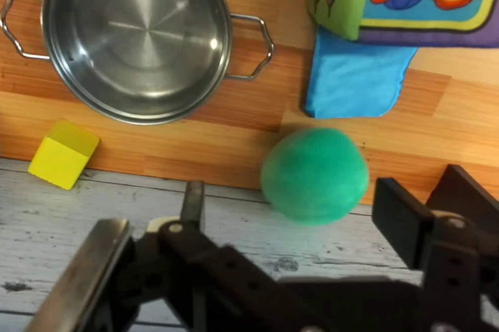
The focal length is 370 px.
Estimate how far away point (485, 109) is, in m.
0.26
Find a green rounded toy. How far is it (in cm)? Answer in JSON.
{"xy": [315, 177], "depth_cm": 21.9}
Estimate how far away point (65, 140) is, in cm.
23.5
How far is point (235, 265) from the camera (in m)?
0.09
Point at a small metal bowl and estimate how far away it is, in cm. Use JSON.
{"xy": [140, 44], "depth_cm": 22.3}
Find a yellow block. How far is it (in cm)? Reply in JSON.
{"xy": [63, 154], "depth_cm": 23.2}
